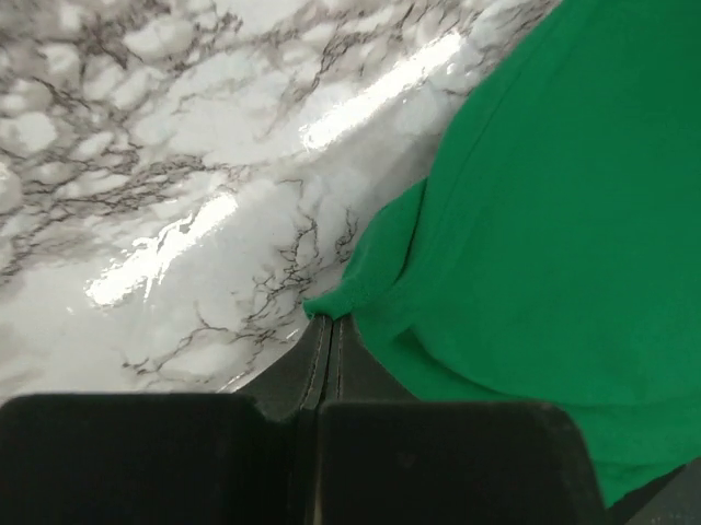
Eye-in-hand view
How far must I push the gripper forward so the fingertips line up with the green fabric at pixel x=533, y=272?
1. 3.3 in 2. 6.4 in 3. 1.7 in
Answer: 1.
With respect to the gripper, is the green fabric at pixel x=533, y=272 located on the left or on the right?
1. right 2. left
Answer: 1.
